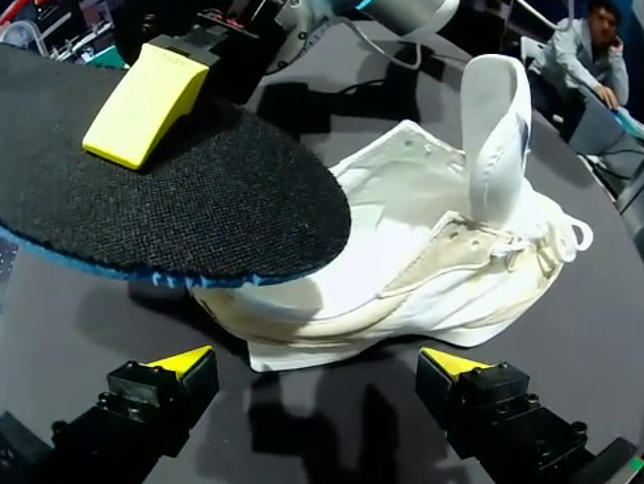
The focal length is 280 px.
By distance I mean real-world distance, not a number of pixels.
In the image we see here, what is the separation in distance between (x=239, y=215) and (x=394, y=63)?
20.54 inches

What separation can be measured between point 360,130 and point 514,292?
0.249 metres

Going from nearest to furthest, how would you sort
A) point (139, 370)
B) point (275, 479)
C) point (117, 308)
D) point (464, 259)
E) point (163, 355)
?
point (139, 370) → point (464, 259) → point (275, 479) → point (163, 355) → point (117, 308)

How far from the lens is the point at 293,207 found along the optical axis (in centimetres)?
8.5

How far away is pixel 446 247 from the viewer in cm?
10.5

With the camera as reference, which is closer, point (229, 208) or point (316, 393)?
point (229, 208)

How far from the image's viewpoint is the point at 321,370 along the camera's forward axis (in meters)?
0.178

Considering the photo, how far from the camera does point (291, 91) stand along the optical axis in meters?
0.383

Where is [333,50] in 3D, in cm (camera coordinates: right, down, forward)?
(2.0, -40.4, 48.7)

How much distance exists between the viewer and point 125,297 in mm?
213

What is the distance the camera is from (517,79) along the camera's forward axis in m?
0.070

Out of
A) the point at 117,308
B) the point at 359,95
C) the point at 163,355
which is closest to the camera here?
the point at 163,355

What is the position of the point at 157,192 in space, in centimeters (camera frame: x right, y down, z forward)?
(-4.3, -1.3, 6.2)

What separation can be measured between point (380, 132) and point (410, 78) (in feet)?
0.635

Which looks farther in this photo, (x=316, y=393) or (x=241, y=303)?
(x=316, y=393)

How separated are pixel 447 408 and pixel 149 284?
0.249 metres

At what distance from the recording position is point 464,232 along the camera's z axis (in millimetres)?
103

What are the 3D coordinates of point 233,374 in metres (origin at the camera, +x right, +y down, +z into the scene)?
(-0.065, 0.095, 0.178)

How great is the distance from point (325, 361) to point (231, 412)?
7.9 cm

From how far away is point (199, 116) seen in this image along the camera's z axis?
88 millimetres

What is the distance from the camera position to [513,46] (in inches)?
57.24

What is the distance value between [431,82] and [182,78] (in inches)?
18.12
